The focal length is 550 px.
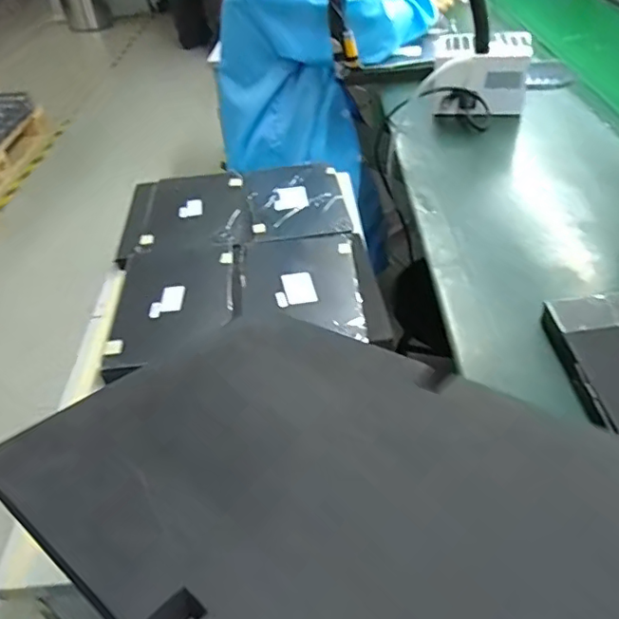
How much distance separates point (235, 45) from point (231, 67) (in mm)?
50

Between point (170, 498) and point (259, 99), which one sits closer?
point (170, 498)

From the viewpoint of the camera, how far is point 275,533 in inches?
11.39

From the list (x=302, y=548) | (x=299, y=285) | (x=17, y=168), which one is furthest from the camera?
(x=17, y=168)

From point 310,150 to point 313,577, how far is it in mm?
1101

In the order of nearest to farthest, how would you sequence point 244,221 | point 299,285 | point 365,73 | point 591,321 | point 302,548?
1. point 302,548
2. point 591,321
3. point 299,285
4. point 244,221
5. point 365,73

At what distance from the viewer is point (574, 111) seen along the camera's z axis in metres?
0.918

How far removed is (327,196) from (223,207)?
0.621 feet

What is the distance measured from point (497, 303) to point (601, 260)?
0.627 ft

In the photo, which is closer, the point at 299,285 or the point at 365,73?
the point at 299,285

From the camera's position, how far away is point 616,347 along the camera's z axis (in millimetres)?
509

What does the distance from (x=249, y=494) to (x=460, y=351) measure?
0.328 meters

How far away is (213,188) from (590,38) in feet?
3.306

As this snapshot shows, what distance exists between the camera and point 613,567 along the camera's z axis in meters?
0.278

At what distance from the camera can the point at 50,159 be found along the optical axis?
2.474m

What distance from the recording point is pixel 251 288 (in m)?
0.790

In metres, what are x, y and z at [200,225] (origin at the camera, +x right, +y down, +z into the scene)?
(-0.189, -0.146, 0.948)

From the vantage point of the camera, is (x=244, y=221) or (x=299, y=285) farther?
(x=244, y=221)

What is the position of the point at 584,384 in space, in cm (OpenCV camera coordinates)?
(24.8, 6.8, 49.3)

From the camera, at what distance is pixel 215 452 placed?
331 millimetres

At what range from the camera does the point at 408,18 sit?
3.724 feet

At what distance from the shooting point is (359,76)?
115.2cm

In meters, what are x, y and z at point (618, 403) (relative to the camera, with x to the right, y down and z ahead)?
(0.267, 0.082, 0.471)
